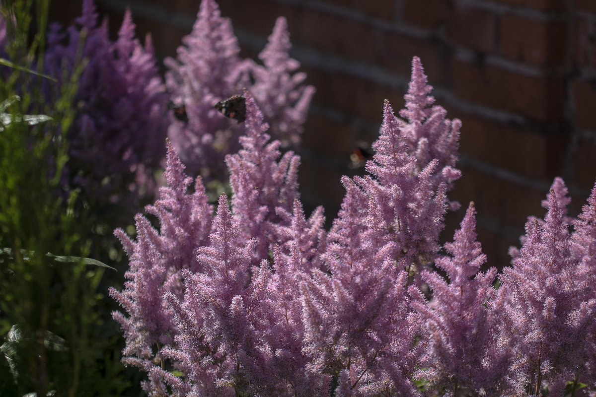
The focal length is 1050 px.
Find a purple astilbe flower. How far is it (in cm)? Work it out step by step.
Pixel: (161, 263)
Opposite edges: (131, 363), (183, 166)
Apparent size = √((183 - 131)² + (363 - 166)²) = 204 px
True size ≈ 17.5 cm
Distance from the camera = focal length × true size / apparent size = 1050 × 17.5 / 204 = 90.1 cm
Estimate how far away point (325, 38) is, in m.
2.030
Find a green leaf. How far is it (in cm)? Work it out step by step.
Pixel: (79, 260)
Opposite edges: (45, 254), (116, 270)
Apparent size = √((116 - 45)² + (270 - 254)²) = 73 px
True size ≈ 5.9 cm
Distance from the camera = focal length × true size / apparent size = 1050 × 5.9 / 73 = 84.9 cm
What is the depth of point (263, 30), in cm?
219.0
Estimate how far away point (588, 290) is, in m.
0.842
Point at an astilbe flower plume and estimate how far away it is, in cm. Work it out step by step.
Pixel: (377, 264)
Opposite edges: (343, 393), (420, 69)
Apparent size = √((420 - 343)² + (393 - 69)²) = 333 px
True size ≈ 26.2 cm
Distance from the camera = focal length × true size / apparent size = 1050 × 26.2 / 333 = 82.6 cm
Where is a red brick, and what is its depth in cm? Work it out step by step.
Pixel: (512, 147)
Opposite edges: (450, 115), (562, 161)
Apparent size = √((562 - 450)² + (161 - 115)²) = 121 px
True size ≈ 18.4 cm
Distance from the camera = focal length × true size / apparent size = 1050 × 18.4 / 121 = 159.7 cm
